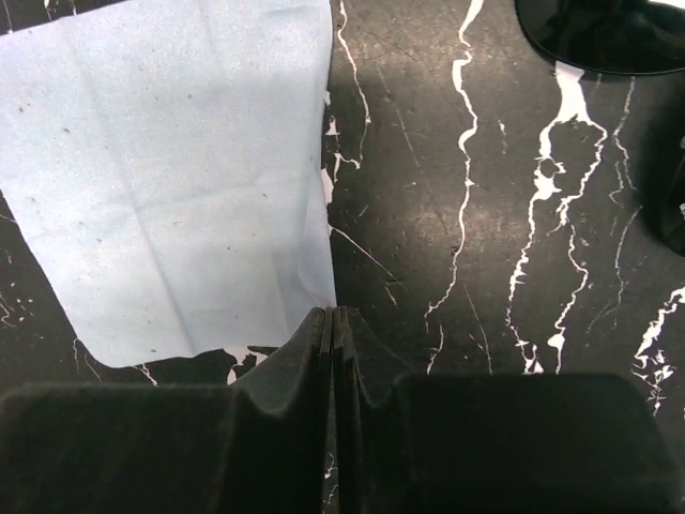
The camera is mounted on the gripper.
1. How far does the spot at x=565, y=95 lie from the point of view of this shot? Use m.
0.147 m
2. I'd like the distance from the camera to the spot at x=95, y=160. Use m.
0.159 m
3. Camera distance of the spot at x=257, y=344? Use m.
0.187 m
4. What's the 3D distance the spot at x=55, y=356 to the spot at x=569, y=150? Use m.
0.236 m
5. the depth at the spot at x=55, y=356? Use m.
0.192 m
